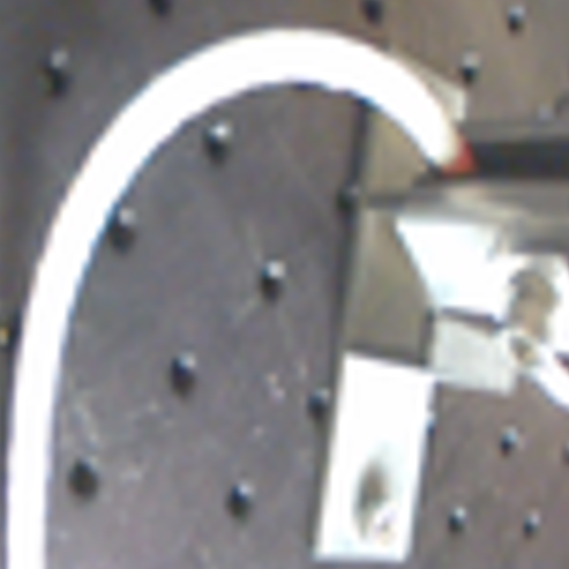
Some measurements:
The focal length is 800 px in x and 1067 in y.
Let me know whether the spot at [310, 168] is farther from the camera than 30 cm.
No.
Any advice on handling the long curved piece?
Grip it gently and don't bend it any tighter, so it doesn't kink.
Which is more close to camera, the spot at pixel [430, 348] or the spot at [475, 48]? Use a full sentence.
When the spot at pixel [430, 348] and the spot at [475, 48] are compared by distance to the camera, the closer is the spot at pixel [430, 348].
between the spot at [288, 250] and the spot at [460, 565] which is further from camera
Use a full sentence.
Between the spot at [288, 250] and the spot at [460, 565], the greater distance from the camera belongs to the spot at [460, 565].
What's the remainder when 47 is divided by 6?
5
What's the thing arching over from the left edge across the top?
A white bent tube or cable
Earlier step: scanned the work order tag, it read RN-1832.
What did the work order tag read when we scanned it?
The work order tag read RN-1832.
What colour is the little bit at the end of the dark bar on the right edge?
Red or reddish-orange
